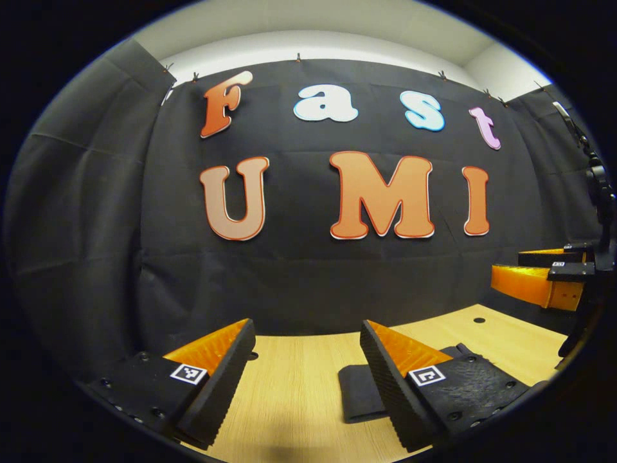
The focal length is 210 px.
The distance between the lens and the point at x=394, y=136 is 537 millimeters.
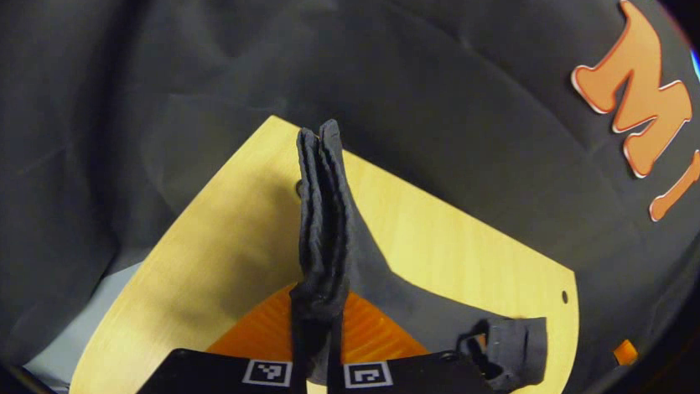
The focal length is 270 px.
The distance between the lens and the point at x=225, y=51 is 417 millimeters.
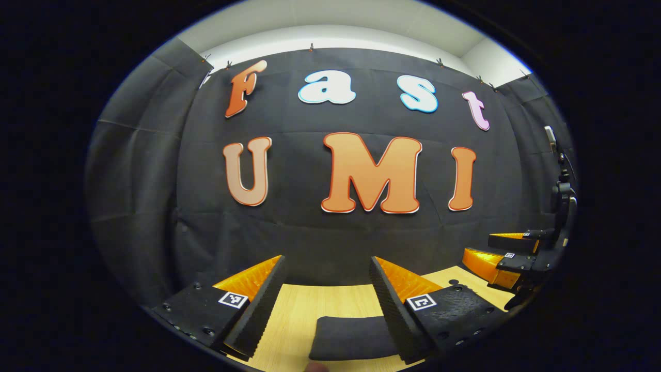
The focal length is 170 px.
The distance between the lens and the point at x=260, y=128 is 522 millimeters.
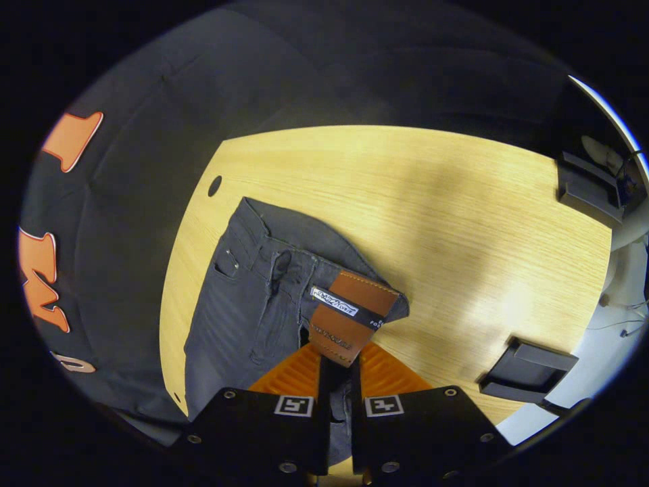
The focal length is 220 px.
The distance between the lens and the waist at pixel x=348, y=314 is 109 millimeters.
